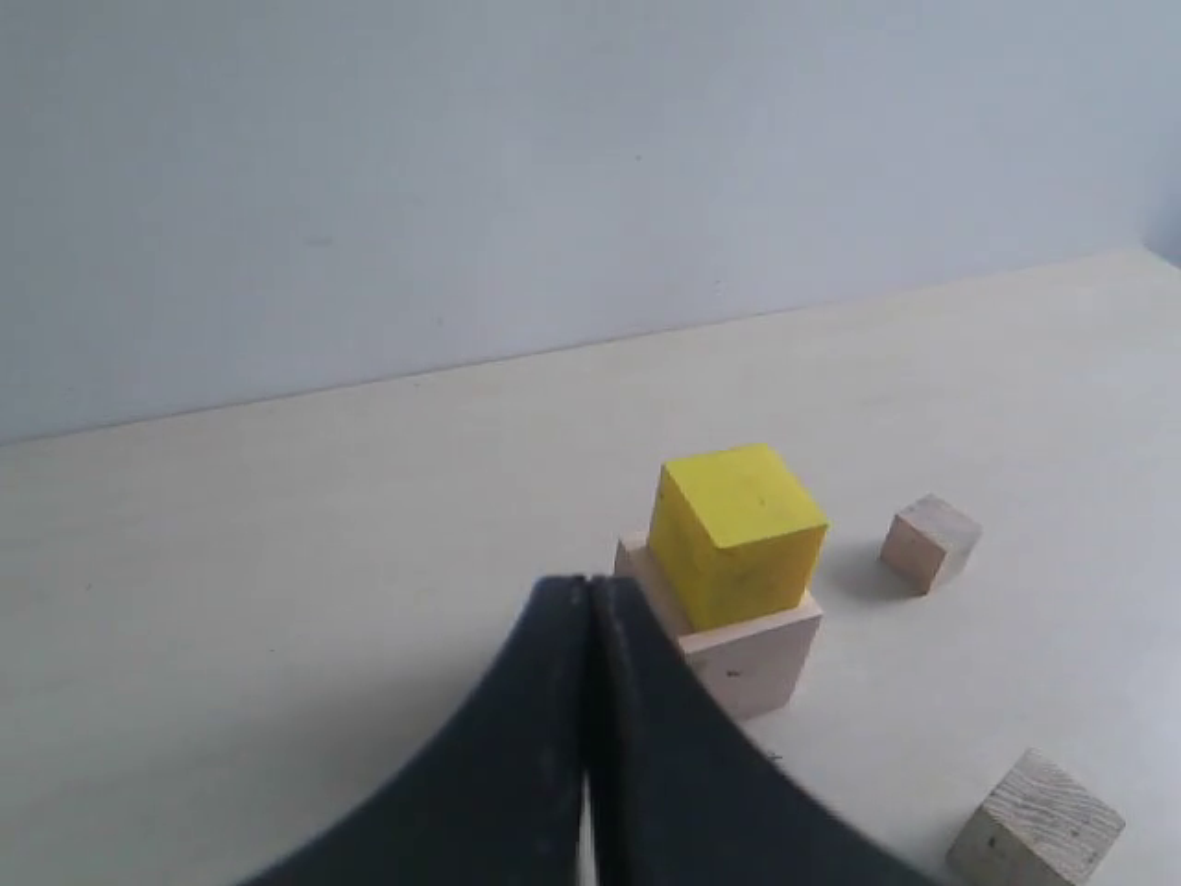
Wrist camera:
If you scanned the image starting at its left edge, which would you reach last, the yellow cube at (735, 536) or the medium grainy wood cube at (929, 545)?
the medium grainy wood cube
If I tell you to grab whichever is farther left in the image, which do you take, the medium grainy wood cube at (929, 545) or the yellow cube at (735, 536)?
the yellow cube
